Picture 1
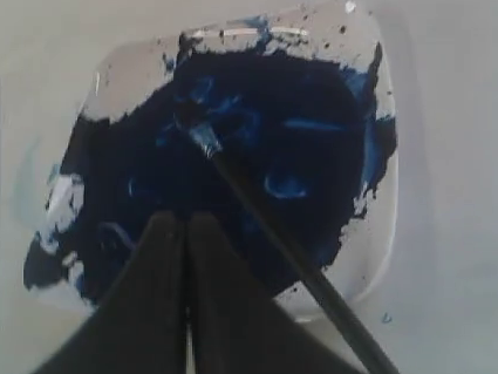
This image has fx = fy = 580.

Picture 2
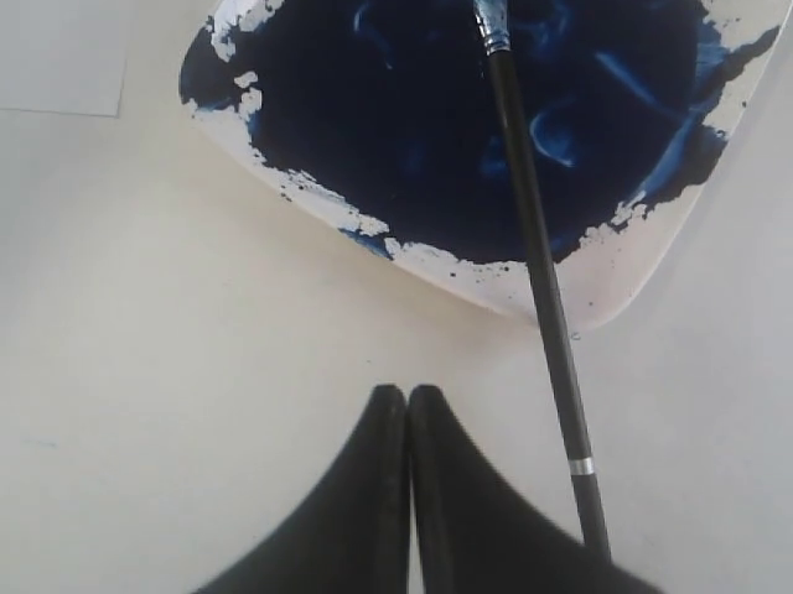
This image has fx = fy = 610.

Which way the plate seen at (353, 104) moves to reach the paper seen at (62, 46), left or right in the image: left.
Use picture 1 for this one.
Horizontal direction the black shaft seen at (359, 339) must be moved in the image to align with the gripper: left.
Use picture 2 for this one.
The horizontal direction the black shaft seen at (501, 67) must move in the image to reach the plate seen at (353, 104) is left.
